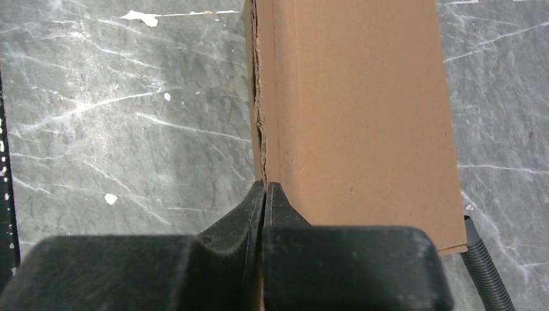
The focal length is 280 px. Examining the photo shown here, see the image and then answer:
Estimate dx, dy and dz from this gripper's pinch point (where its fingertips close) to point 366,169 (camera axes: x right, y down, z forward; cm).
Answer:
(6.9, -0.8, 5.6)

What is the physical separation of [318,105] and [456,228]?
153 millimetres

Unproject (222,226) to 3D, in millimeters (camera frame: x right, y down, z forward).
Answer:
(-18, 22, 87)

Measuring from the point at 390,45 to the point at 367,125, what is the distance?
7.5 centimetres

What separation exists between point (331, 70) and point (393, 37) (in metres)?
0.07

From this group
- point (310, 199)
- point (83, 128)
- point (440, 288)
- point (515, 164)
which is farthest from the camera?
point (515, 164)

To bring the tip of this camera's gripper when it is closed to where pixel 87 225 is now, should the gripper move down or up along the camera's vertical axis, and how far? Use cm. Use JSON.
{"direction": "down", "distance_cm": 4.4}

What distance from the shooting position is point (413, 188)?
0.713 ft

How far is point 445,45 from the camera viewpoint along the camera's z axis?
0.35 m

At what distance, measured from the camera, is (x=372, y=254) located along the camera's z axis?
32mm

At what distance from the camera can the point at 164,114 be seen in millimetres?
269

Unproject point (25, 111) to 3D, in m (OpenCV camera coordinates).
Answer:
(-0.223, -0.037, 0.244)

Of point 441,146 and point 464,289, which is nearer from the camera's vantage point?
point 441,146

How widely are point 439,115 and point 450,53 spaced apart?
0.17 metres

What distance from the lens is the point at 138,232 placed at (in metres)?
0.25

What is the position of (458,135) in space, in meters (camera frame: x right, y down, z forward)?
(0.218, -0.023, 0.341)

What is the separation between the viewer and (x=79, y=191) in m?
0.24

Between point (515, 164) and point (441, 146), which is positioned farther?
point (515, 164)

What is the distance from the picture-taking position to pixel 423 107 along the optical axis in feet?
0.77

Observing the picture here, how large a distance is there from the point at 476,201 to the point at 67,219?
432 millimetres

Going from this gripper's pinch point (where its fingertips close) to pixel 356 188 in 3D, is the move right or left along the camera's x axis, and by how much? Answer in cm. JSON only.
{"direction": "right", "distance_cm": 6.0}

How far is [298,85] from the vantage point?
0.680 feet

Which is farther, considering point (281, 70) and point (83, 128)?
point (83, 128)

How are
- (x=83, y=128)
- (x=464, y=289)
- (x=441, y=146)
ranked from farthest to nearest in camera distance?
(x=464, y=289) → (x=83, y=128) → (x=441, y=146)

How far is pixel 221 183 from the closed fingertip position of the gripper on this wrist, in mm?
134

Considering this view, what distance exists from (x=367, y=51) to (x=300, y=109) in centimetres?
7.8

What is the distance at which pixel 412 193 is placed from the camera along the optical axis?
21.6 cm
